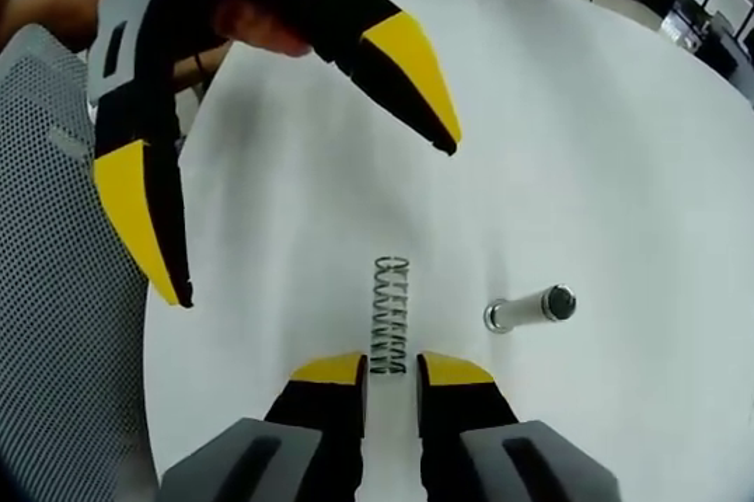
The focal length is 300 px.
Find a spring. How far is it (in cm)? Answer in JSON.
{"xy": [387, 309], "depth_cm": 13.4}
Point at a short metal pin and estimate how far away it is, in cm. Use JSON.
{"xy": [529, 309], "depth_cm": 8.6}
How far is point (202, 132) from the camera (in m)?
0.182
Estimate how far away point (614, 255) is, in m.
0.139
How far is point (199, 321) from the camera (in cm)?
13.4
